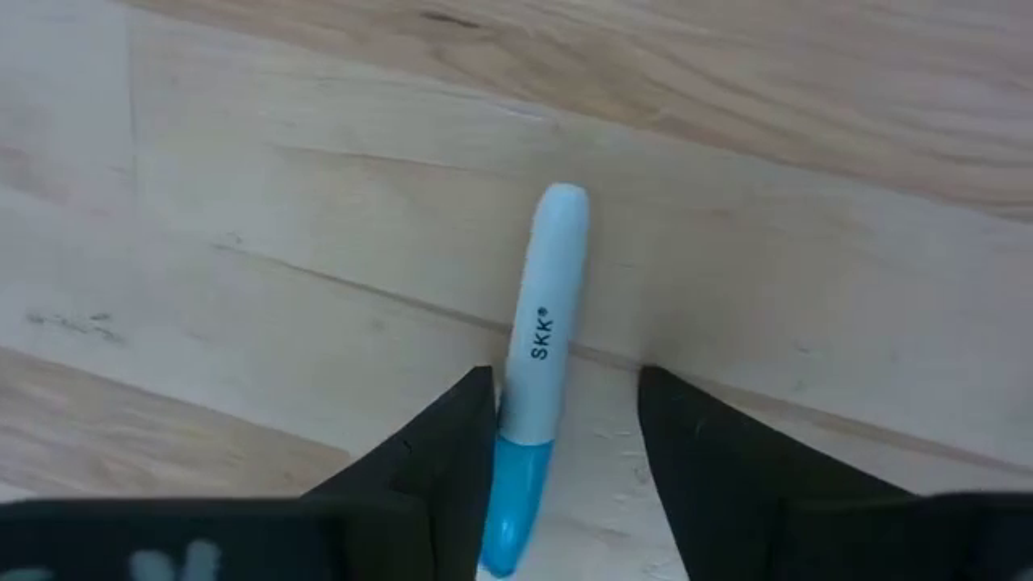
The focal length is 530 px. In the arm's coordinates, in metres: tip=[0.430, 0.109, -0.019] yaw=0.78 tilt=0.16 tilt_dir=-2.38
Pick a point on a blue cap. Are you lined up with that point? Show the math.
Blue cap: at (520, 468)
Going straight down, the gripper lands at: (568, 381)
Offset right in the picture ~ -0.008 m
Offset up in the picture ~ -0.006 m
Picture right, in the arm's axes = (cos(yaw), sin(yaw)) = (cos(0.78), sin(0.78)) = (0.711, 0.703)
Picture up, in the arm's axes = (-sin(yaw), cos(yaw)) = (-0.703, 0.711)
Move = offset right * picture right + offset up * picture up = -0.008 * (0.711, 0.703) + (-0.006) * (-0.703, 0.711) = (-0.001, -0.010) m
Goal = tip + move = (0.430, 0.109) + (-0.001, -0.010) = (0.429, 0.099) m
Length of the move = sqrt((-0.001)**2 + (-0.010)**2) = 0.010 m
Lined up (within 0.02 m)? 0.010 < 0.02, so yes
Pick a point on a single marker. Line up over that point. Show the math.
Single marker: at (536, 330)
Going straight down, the gripper lands at: (568, 381)
Offset right in the picture ~ -0.005 m
Offset up in the picture ~ 0.019 m
Picture right, in the arm's axes = (cos(yaw), sin(yaw)) = (cos(0.78), sin(0.78)) = (0.711, 0.703)
Picture up, in the arm's axes = (-sin(yaw), cos(yaw)) = (-0.703, 0.711)
Move = offset right * picture right + offset up * picture up = -0.005 * (0.711, 0.703) + 0.019 * (-0.703, 0.711) = (-0.017, 0.010) m
Goal = tip + move = (0.430, 0.109) + (-0.017, 0.010) = (0.413, 0.119) m
Length of the move = sqrt((-0.017)**2 + 0.010**2) = 0.01972 m
Already lined up (within 0.02 m)? 0.01972 < 0.02, so yes
